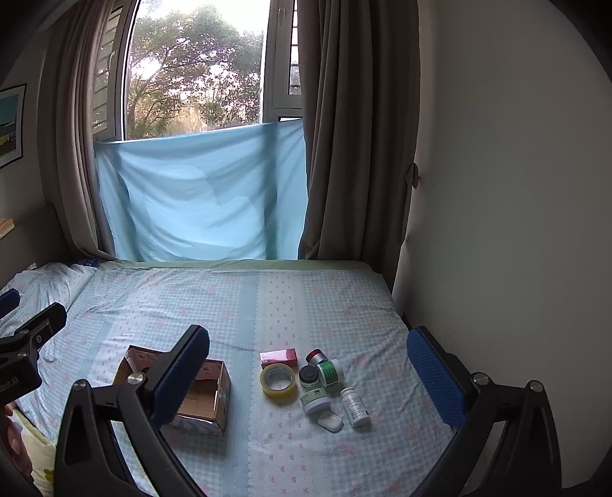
[request] i need the depth for the surface at [238, 159]
Report lengths in meters. Just the number.
[reply] 1.037
[request] depth of the surface at [435, 89]
Report lengths in meters. Just the number.
[reply] 0.636
[request] Depth estimate for the surface at [188, 80], please. Report lengths in meters. Just the number.
[reply] 0.812
